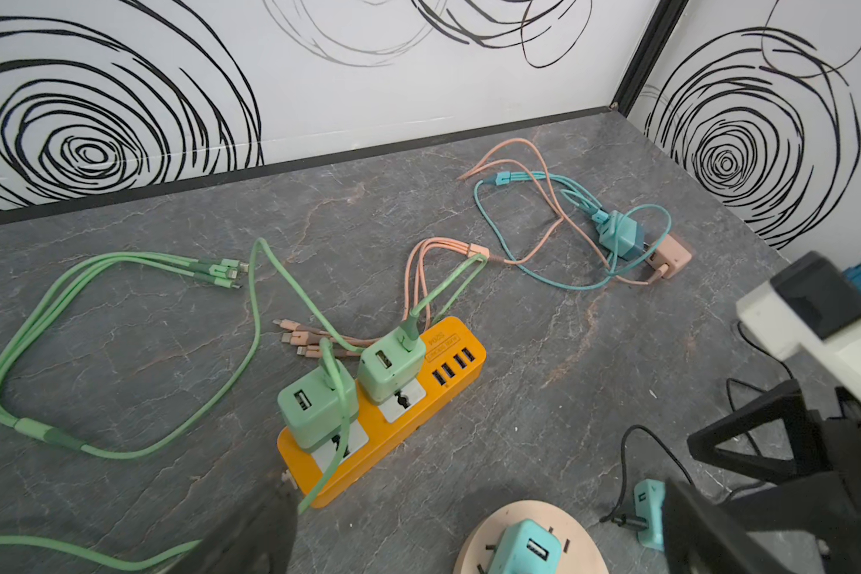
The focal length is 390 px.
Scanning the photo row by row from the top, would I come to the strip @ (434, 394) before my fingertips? Yes.
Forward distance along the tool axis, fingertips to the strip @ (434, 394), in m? Roughly 0.166 m ahead of the tips.
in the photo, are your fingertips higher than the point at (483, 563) Yes.
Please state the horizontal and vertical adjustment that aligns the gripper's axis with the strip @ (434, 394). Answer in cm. It's 3.1 cm left and 12.2 cm down.
